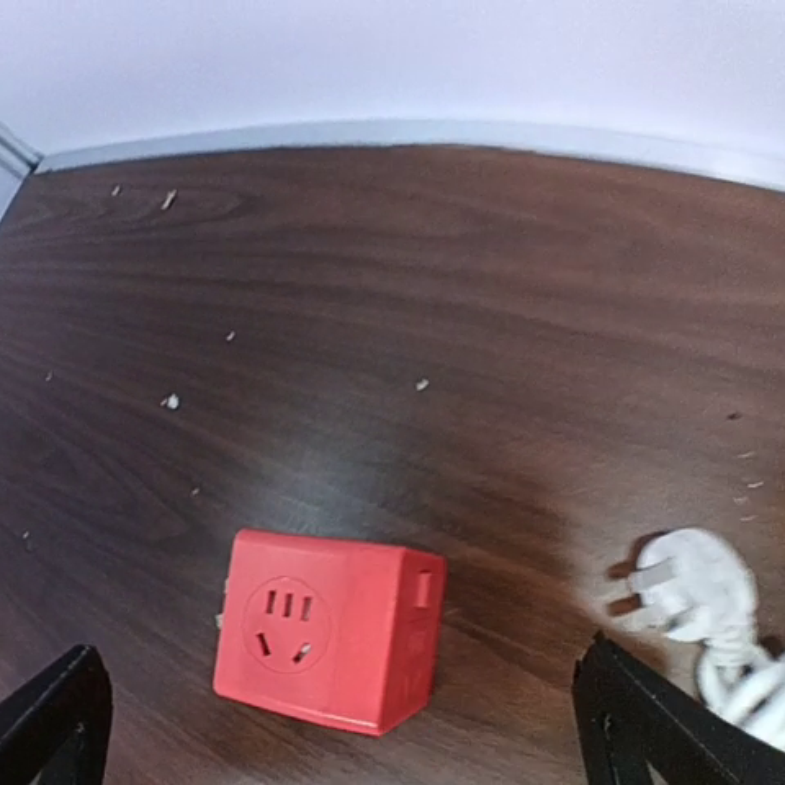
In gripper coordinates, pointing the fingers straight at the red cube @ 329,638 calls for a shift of 0.4 cm left and 4.5 cm down.
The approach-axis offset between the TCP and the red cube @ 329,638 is 5.0 cm.
